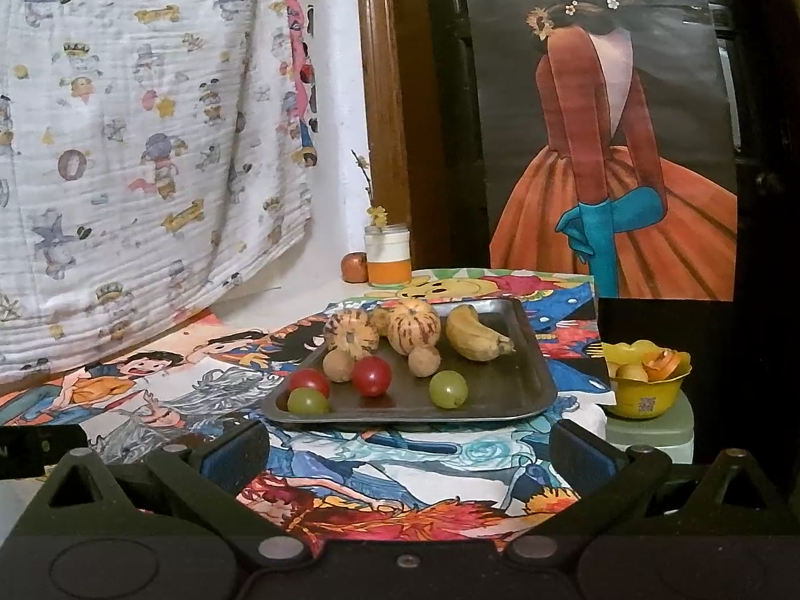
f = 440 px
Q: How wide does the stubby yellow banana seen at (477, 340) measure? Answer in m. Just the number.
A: 0.033
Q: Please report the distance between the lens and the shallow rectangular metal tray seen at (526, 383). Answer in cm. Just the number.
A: 30.7
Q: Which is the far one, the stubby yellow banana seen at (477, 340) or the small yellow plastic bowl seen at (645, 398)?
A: small yellow plastic bowl
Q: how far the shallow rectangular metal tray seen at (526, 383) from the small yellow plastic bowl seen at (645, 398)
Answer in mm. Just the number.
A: 499
